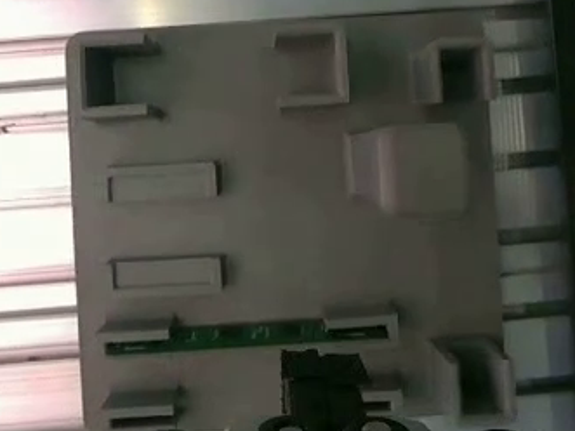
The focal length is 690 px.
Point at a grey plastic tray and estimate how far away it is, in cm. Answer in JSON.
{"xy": [264, 223], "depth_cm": 35.1}
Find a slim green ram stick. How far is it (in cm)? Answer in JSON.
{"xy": [247, 334], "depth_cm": 34.5}
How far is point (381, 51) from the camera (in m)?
0.357
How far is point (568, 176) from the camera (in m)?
0.348
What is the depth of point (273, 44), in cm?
35.4
